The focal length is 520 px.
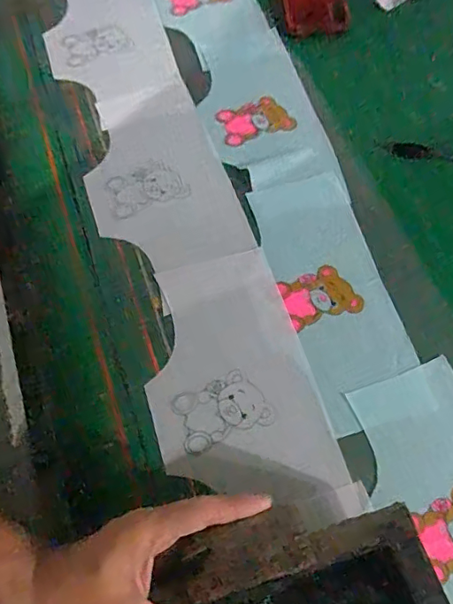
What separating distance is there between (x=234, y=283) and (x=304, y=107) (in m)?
0.27

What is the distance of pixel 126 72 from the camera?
716mm

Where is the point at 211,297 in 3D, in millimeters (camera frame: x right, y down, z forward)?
(-15, -2, 531)

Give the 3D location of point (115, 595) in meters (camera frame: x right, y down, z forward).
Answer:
(-0.071, 0.189, 0.314)

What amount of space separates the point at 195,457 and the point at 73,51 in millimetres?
580

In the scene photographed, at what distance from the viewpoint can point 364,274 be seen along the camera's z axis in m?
0.54

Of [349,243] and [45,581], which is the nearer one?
[45,581]

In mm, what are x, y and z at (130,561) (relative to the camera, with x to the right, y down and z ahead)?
(-63, 171, 324)

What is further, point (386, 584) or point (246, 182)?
point (246, 182)

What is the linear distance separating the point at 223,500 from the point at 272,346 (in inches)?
7.26

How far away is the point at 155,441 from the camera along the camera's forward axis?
0.46 m

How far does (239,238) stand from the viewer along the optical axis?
1.837 feet

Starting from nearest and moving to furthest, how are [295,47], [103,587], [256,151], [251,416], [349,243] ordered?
1. [103,587]
2. [251,416]
3. [349,243]
4. [256,151]
5. [295,47]

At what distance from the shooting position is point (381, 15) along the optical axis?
2.410ft

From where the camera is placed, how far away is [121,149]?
0.65 metres

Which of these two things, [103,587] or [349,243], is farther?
[349,243]

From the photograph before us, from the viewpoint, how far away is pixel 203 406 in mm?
473

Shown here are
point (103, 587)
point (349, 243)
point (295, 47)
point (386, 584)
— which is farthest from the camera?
point (295, 47)

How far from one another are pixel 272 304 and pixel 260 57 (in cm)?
35.9

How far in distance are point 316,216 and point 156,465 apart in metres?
0.31

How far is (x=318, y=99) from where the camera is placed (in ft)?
2.21

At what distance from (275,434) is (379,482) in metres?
0.10

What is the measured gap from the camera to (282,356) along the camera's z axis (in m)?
0.49
